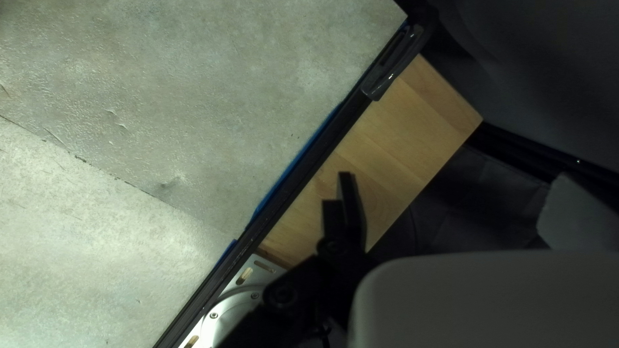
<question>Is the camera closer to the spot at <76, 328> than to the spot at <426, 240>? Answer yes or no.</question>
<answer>yes</answer>
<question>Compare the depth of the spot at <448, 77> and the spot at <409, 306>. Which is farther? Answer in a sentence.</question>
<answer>The spot at <448, 77> lies farther out.</answer>
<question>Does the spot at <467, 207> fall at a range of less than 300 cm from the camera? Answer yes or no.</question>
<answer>yes</answer>
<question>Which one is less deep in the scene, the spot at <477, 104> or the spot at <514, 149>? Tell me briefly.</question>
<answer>The spot at <477, 104>, it seems.</answer>
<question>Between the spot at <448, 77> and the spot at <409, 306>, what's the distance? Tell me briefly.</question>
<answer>Best guess: 36.5 cm.</answer>
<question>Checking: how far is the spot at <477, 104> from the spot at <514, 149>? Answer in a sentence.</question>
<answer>I get 11.8 cm.</answer>
